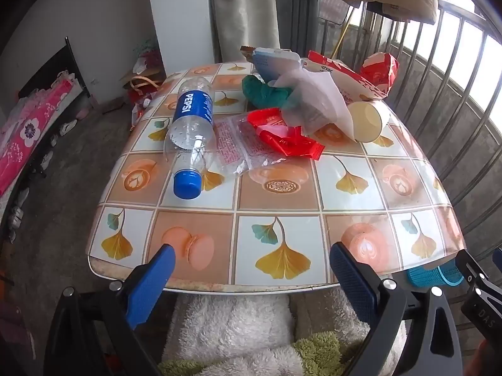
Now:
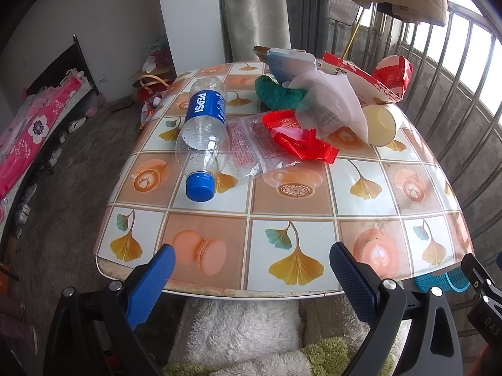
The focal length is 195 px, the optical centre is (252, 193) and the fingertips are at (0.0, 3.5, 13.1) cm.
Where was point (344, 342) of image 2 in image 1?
[335, 336]
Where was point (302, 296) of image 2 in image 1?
[290, 290]
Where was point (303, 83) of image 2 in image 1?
[288, 82]
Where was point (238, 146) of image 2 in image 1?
[224, 144]
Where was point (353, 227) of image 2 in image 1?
[339, 222]
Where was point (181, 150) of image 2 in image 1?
[168, 150]
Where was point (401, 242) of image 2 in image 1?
[389, 235]
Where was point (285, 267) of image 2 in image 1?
[271, 261]
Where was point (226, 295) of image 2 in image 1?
[215, 290]
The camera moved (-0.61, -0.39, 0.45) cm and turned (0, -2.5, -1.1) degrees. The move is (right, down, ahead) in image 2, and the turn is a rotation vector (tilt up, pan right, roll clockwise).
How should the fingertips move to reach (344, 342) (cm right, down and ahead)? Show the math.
In image 1: (335, 336)
Lens distortion: too large to triangulate
Depth by eye ≈ 14.4 cm
Right of the camera ≈ 9.8 cm
Down from the camera ≈ 16.0 cm
Offset = (right, down, depth) - fingertips = (9.8, 16.0, 14.4) - (0.0, 3.5, 13.1) = (9.8, 12.5, 1.3) cm
Would closing now pinch that exact spot? no
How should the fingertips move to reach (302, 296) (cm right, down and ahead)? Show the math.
In image 1: (290, 290)
Lens distortion: too large to triangulate
Depth by eye ≈ 16.2 cm
Right of the camera ≈ 4.7 cm
Down from the camera ≈ 9.9 cm
Offset = (right, down, depth) - fingertips = (4.7, 9.9, 16.2) - (0.0, 3.5, 13.1) = (4.7, 6.4, 3.1) cm
Would closing now pinch that exact spot? no
